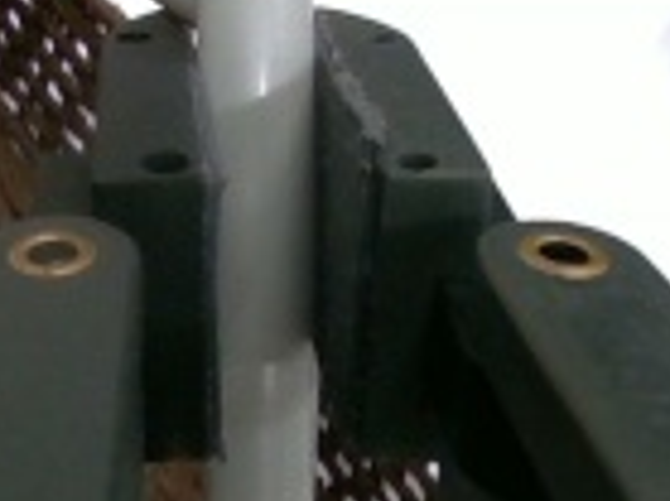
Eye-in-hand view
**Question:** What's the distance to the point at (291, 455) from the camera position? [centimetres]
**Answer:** 10.4cm.

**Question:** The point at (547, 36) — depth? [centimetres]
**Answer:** 50.1cm.

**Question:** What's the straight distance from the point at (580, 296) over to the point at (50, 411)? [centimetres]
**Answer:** 3.8cm.

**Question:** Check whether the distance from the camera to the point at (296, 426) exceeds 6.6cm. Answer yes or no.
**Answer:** Yes.

